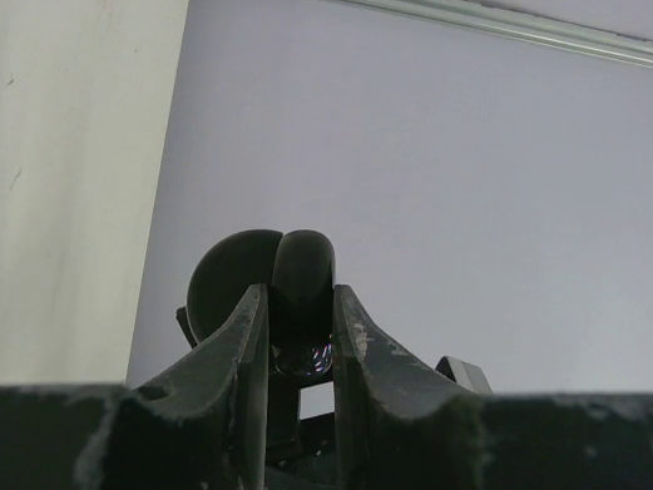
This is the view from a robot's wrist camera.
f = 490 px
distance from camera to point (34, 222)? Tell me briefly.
Point (34, 222) has a depth from the camera of 32.6cm.

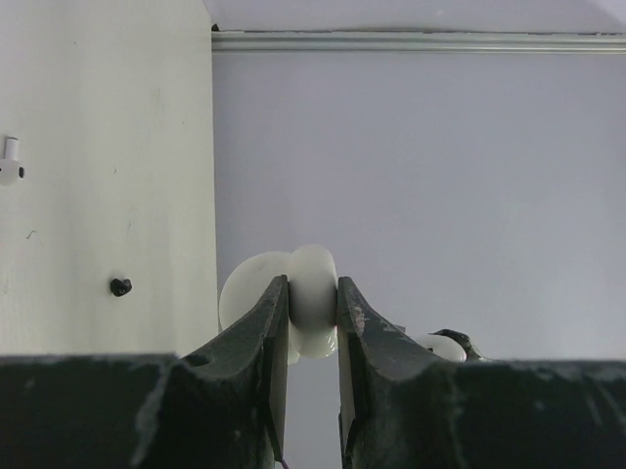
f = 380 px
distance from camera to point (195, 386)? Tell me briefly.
Point (195, 386) has a depth from the camera of 3.3cm.

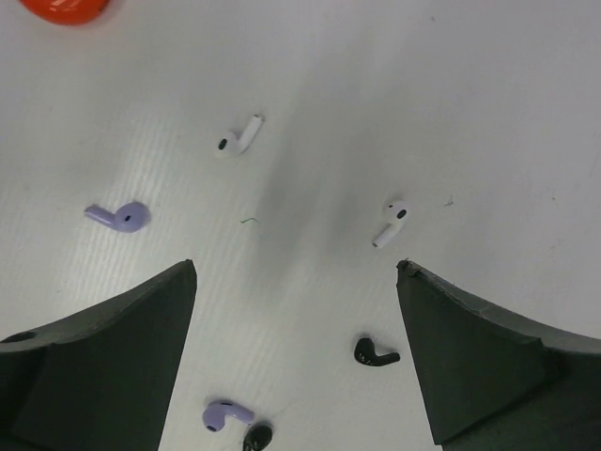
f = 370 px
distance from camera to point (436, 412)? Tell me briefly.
Point (436, 412) has a depth from the camera of 10.9cm.

